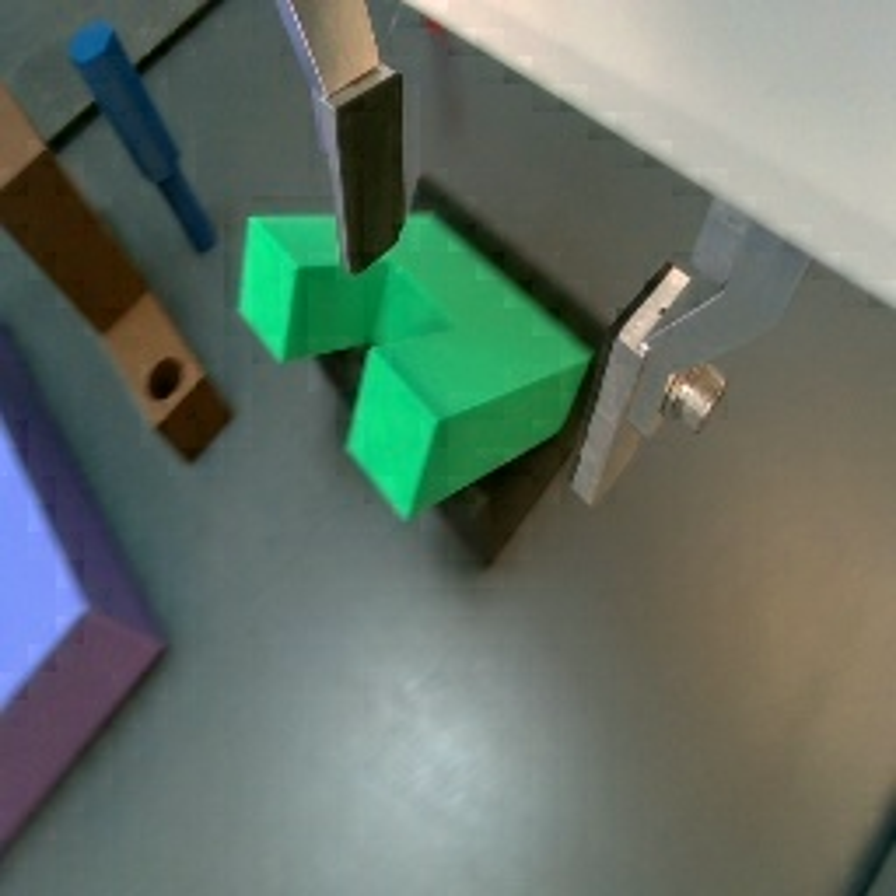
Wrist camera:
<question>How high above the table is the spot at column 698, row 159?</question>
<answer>About 7.0 in</answer>
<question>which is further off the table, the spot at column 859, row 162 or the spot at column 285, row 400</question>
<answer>The spot at column 859, row 162</answer>
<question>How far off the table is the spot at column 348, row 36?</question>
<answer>About 5.8 in</answer>
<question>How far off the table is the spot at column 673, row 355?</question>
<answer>About 5.6 in</answer>
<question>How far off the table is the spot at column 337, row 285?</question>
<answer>About 3.0 in</answer>
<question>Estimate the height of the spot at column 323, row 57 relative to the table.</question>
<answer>About 5.8 in</answer>
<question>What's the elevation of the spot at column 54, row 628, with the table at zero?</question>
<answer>About 2.1 in</answer>
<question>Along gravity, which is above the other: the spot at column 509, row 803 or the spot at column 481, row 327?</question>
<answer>The spot at column 481, row 327</answer>
